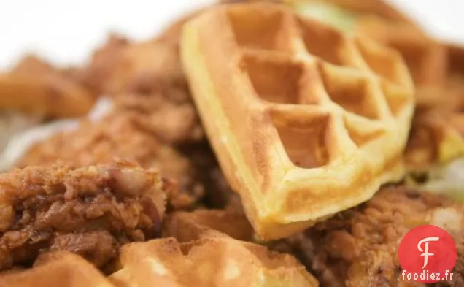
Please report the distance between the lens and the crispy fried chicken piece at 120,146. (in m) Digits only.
0.349
